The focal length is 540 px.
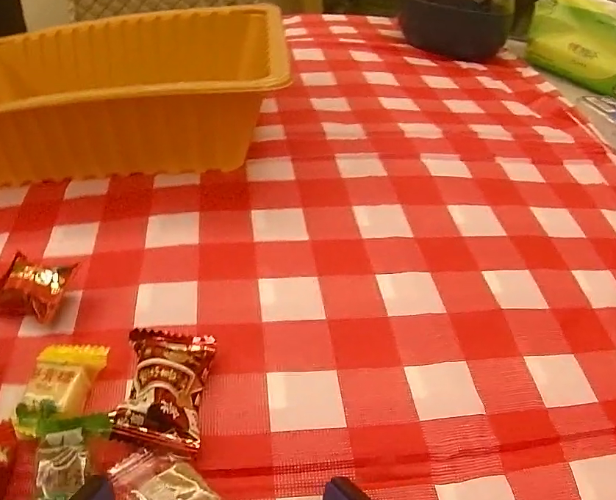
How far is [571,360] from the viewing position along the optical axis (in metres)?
0.222

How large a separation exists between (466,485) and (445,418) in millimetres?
29

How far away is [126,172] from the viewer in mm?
319

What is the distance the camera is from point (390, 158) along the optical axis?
13.68 inches

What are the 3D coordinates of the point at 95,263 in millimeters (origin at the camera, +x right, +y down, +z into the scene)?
(-105, 5, 259)

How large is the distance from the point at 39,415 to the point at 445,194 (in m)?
0.248

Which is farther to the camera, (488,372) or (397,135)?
(397,135)

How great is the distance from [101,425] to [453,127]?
322 millimetres

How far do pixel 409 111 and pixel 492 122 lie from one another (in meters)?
0.065

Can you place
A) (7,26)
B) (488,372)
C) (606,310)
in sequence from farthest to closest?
(7,26)
(606,310)
(488,372)

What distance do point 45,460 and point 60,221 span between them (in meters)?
0.167

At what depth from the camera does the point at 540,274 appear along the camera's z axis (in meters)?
0.267

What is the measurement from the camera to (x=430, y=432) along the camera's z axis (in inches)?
7.48

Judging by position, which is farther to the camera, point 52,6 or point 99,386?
point 52,6

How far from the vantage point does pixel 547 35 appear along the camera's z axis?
1.802 ft

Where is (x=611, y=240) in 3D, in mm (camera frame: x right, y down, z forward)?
(184, -14, 298)

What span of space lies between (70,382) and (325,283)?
121mm

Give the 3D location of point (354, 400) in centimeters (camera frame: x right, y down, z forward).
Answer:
(1.8, 5.6, 20.1)

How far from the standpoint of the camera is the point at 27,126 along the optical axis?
280mm

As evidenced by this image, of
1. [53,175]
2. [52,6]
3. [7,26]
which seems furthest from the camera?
[7,26]

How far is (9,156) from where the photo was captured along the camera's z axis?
29.7 centimetres

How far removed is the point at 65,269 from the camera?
0.232 meters
